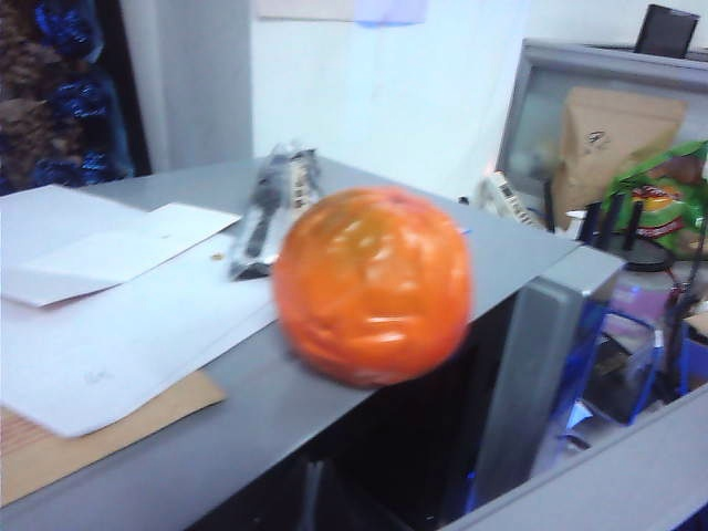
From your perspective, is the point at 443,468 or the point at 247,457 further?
the point at 443,468

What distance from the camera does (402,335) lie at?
0.17 metres

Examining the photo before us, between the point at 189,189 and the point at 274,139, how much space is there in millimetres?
228

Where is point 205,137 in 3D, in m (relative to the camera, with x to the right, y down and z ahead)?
(-0.200, -0.162, 0.633)

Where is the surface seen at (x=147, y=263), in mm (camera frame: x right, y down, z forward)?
(-116, -1, 269)

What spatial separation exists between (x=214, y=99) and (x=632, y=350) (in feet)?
2.00

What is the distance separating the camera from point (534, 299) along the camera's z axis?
30.7cm

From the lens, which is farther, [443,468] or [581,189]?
[581,189]

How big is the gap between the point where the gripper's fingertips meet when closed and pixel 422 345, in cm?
8.5

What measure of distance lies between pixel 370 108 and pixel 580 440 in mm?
478

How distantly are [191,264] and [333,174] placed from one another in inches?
8.05

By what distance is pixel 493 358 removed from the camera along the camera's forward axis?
319 millimetres

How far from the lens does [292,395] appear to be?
0.20 meters

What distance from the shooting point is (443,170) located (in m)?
0.88

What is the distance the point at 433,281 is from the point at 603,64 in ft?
3.33

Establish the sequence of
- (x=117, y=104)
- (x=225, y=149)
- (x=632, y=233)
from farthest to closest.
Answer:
(x=632, y=233)
(x=225, y=149)
(x=117, y=104)

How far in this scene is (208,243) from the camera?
0.979 ft

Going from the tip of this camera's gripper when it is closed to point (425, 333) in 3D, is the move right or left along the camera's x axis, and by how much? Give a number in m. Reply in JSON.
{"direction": "right", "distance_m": 0.030}

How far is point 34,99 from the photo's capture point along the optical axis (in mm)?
456

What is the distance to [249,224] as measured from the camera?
0.32 metres

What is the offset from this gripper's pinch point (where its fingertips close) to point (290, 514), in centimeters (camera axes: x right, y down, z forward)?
(-0.2, 0.0, -1.7)

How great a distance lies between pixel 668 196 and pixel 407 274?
828mm

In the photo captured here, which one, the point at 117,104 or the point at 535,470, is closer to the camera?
the point at 535,470

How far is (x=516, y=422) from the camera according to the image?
1.135 feet

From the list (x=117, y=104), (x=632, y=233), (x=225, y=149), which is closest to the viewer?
(x=117, y=104)

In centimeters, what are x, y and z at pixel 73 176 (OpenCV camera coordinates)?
(-27.5, -8.5, 47.9)

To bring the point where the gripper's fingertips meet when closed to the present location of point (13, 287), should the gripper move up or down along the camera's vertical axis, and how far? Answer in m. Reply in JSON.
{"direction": "up", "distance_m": 0.028}
